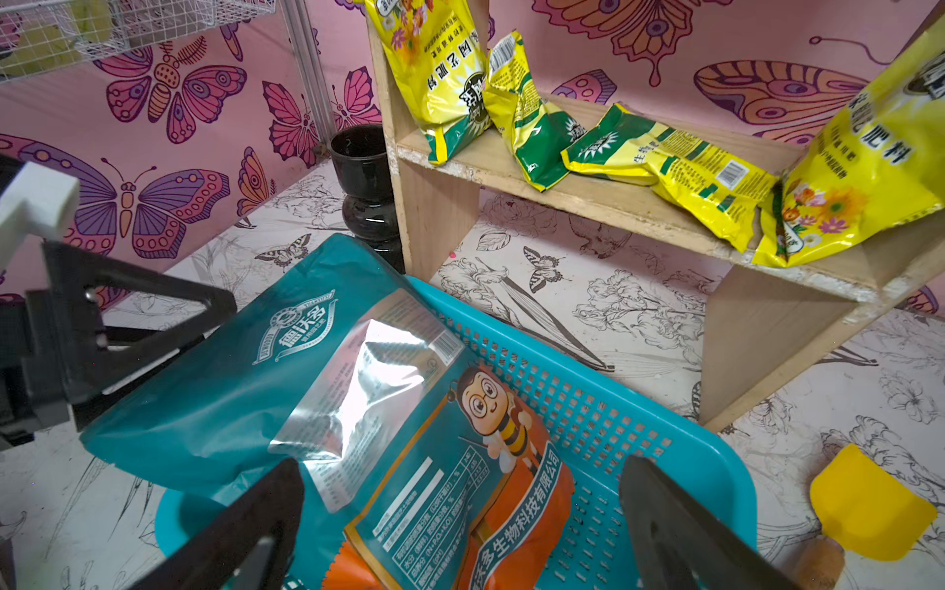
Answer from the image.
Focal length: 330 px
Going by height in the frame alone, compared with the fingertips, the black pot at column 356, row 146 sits higher.
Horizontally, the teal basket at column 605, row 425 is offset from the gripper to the right.
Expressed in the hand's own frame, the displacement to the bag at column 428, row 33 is 3.0 cm left, 13.9 cm up and 25.0 cm forward.
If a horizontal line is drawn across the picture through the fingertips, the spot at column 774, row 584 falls below it.
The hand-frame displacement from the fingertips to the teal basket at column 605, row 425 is 12.1 cm right, 13.9 cm down and 14.7 cm forward.
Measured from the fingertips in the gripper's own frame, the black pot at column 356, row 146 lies 14.2 cm left, 5.1 cm up and 39.3 cm forward.
